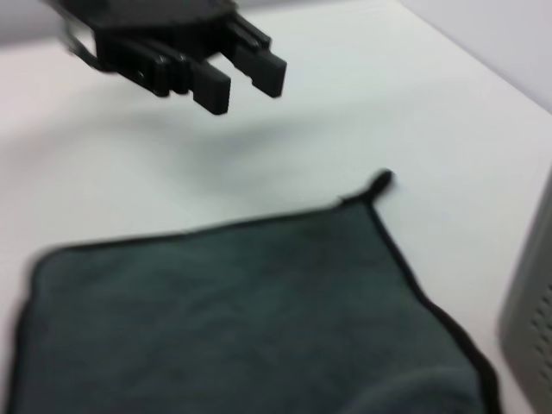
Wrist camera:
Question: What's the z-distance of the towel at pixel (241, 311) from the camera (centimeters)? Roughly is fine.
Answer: 37

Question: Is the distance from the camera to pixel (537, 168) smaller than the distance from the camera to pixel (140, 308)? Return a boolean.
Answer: False

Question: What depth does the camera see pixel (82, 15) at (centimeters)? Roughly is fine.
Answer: 36

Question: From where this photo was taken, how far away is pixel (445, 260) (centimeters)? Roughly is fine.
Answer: 41

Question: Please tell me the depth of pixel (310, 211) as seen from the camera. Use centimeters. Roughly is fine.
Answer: 45

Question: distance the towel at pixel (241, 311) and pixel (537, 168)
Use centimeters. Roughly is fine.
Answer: 33

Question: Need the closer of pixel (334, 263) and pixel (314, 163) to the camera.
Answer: pixel (334, 263)

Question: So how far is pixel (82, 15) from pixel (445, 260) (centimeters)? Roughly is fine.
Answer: 32

